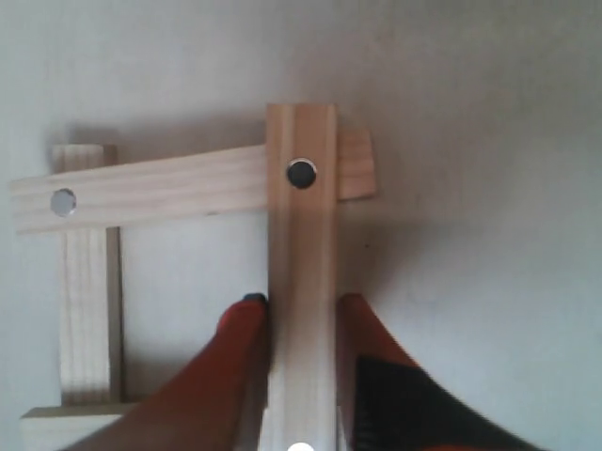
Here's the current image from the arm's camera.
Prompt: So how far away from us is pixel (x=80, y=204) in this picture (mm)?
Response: 132 mm

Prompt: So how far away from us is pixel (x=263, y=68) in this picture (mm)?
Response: 136 mm

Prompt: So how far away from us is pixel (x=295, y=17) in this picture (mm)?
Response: 133 mm

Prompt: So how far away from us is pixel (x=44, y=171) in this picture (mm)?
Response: 158 mm

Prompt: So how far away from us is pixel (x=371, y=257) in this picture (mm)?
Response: 134 mm

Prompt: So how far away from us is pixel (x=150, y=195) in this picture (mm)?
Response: 127 mm

